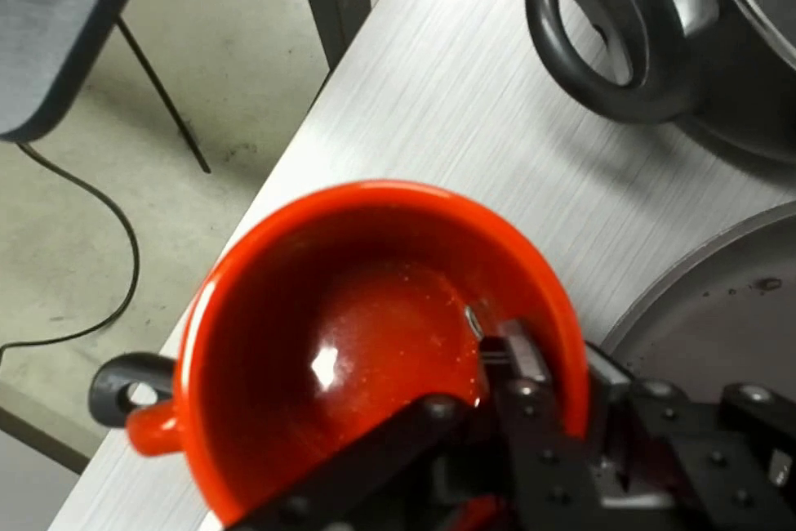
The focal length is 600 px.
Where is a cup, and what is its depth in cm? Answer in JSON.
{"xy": [375, 343], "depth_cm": 20.5}
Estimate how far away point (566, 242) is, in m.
0.320
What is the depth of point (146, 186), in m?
1.259
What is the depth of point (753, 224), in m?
0.269
